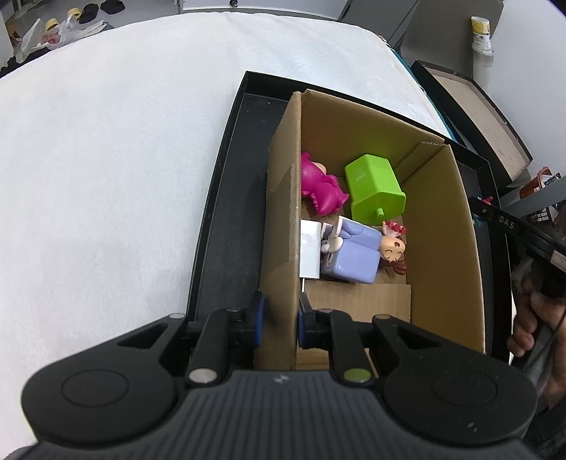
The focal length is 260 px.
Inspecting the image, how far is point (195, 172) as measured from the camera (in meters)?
0.246

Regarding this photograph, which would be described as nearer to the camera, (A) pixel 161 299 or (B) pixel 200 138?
(A) pixel 161 299

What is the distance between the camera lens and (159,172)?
0.776ft

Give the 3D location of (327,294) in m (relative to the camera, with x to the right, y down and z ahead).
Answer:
(0.040, 0.051, 0.217)

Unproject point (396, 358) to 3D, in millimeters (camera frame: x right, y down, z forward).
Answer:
(34, 36, 65)

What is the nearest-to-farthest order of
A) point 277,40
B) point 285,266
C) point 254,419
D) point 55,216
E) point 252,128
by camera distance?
point 254,419, point 285,266, point 55,216, point 252,128, point 277,40

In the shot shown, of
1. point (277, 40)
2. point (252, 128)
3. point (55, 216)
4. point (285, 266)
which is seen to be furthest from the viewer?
point (277, 40)

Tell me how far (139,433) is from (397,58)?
627 mm

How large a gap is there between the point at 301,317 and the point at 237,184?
6.82 inches

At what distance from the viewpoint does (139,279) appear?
0.202m

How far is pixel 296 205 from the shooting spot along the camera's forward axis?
0.460 ft

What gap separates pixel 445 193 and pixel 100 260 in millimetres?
320

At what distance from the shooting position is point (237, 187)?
25.1cm

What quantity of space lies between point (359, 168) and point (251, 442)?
0.234m

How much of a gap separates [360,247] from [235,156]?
0.155 metres

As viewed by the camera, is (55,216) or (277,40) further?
(277,40)

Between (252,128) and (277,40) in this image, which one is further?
(277,40)

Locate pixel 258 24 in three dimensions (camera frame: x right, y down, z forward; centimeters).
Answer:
(-3.8, -37.5, 35.8)

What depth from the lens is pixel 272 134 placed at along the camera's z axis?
0.284m

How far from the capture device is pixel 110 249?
7.95 inches

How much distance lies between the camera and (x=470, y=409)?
0.125 feet

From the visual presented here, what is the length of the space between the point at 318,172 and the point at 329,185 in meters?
0.015

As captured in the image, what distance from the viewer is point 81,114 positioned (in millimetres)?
231
